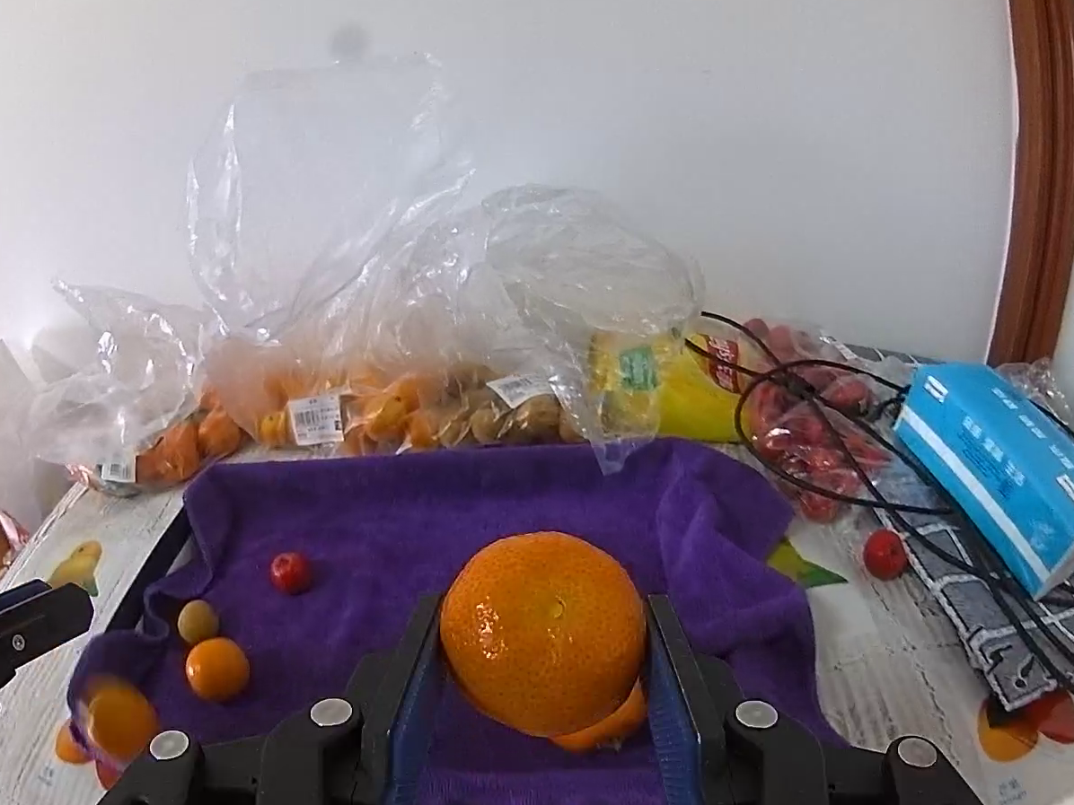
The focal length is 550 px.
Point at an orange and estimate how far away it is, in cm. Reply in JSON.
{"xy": [541, 620], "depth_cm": 9.5}
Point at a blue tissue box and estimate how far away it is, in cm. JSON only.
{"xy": [999, 491], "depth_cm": 23.4}
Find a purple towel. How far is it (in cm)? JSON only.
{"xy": [386, 531], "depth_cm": 32.8}
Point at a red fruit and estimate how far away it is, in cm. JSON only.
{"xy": [291, 572], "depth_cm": 28.4}
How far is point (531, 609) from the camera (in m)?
0.097
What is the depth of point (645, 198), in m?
0.407
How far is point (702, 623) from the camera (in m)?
0.224
